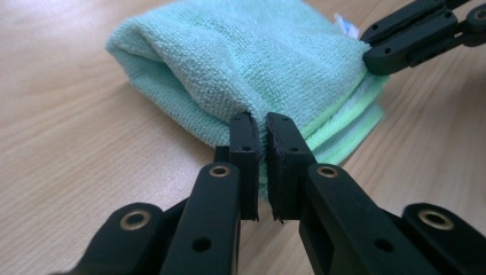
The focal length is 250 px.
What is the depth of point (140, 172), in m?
0.127
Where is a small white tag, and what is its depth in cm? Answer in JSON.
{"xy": [345, 24], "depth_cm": 20.2}
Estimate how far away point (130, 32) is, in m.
0.116
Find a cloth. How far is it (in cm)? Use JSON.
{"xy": [221, 59], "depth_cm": 10.9}
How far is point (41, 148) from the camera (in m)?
0.126
